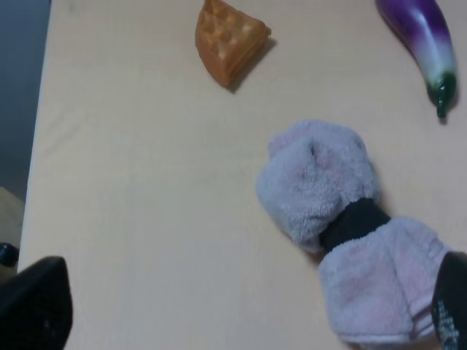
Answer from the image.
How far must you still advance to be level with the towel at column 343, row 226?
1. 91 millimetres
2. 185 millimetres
2
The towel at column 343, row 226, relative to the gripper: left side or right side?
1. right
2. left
1
